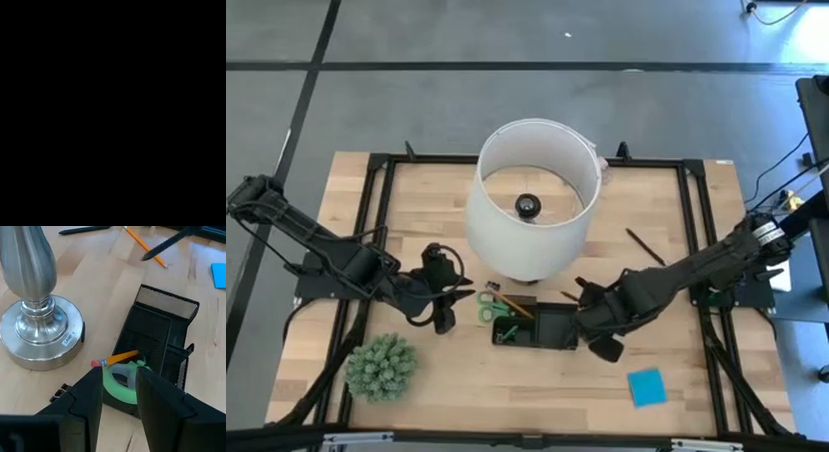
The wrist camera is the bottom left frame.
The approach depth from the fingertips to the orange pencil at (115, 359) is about 10.4 cm.
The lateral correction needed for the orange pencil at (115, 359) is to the right.
